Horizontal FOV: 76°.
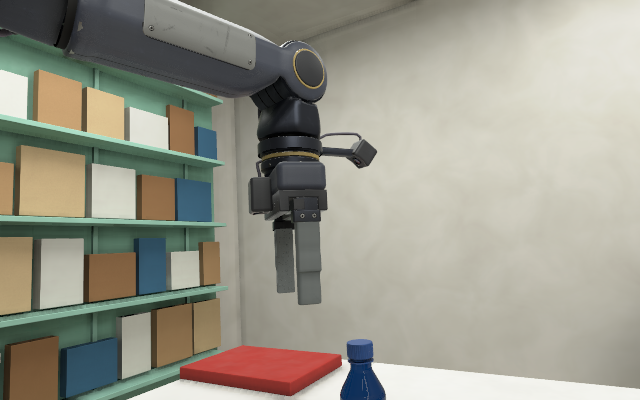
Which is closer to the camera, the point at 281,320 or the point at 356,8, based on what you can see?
the point at 356,8

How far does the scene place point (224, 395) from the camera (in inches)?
35.66

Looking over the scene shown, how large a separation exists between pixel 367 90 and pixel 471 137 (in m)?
0.953

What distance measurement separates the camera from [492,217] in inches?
114.01

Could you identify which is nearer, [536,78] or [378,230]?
[536,78]

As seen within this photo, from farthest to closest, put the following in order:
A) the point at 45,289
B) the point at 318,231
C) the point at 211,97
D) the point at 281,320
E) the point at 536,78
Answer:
the point at 281,320 → the point at 211,97 → the point at 536,78 → the point at 45,289 → the point at 318,231

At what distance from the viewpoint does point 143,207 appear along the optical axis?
106.90 inches

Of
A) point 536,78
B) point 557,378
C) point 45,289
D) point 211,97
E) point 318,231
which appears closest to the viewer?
point 318,231

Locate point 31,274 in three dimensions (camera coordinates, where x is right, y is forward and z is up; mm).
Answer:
(-1458, 2090, -377)

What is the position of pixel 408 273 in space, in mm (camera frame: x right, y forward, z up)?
(678, 3168, -563)

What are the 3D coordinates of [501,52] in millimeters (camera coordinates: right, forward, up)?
(1292, 2943, 1050)

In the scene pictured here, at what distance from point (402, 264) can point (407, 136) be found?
1.001m

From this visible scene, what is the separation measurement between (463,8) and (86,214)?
2960 millimetres

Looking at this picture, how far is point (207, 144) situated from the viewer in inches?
129.53

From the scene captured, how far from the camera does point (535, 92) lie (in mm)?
2815

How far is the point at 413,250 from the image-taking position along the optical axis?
3162 millimetres

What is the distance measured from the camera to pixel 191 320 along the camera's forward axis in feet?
9.702

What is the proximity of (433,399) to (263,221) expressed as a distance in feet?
10.440

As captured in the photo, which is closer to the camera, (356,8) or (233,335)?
(356,8)

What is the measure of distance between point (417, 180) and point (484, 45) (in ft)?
3.559

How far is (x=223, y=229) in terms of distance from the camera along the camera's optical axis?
387.9 centimetres

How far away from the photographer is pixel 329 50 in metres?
3.669

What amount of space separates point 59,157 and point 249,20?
75.63 inches
